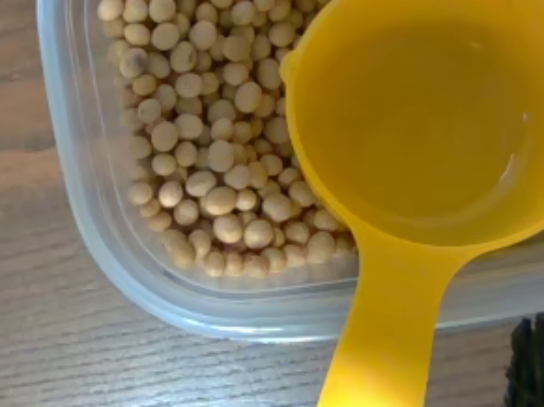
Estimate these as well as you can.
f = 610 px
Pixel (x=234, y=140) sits 6.1 inches from the camera.
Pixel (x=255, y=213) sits 6.1 inches from the camera.
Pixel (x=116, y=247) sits 5.4 inches from the camera.
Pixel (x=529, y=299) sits 5.5 inches from the camera.
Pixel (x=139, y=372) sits 8.3 inches from the camera.
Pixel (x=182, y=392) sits 8.3 inches from the camera.
